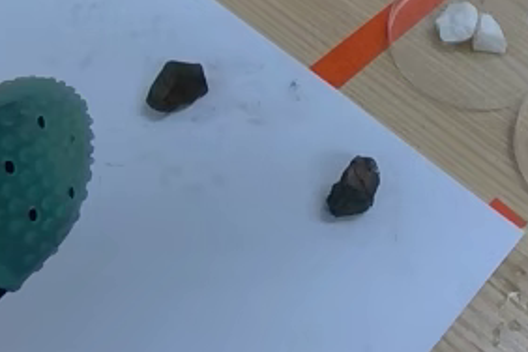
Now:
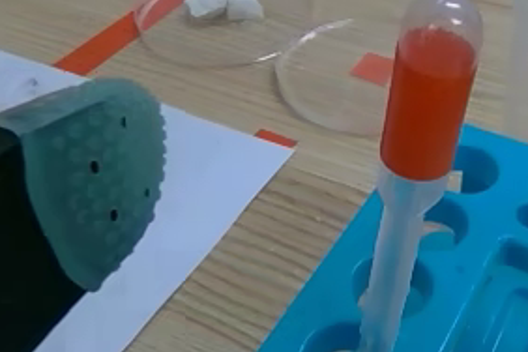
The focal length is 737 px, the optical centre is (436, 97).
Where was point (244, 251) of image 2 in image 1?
[475, 340]
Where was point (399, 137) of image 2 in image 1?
moved
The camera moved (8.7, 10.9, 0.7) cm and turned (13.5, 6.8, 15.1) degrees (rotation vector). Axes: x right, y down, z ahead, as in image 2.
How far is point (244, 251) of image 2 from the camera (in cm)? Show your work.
In image 1: (475, 340)
Lens distortion: small
With the camera's turn undone = (475, 340) rotated by (-13.5, -6.8, -15.1) degrees = (481, 540)
Disparity in y = 540 - 251 = 289 px
Pixels from centre = 540 - 97 = 443 px
Depth = (focal length · move down - pixels from centre · move ahead) / disparity = (737 · 10.9 - 443 · 0.7) / 289 = (8033.3 - 310.1) / 289 = 7723.2 / 289 = 26.7 cm
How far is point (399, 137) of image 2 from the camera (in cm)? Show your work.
In image 1: it moved, so can't triangulate
Estimated depth ≈ 10.7 cm
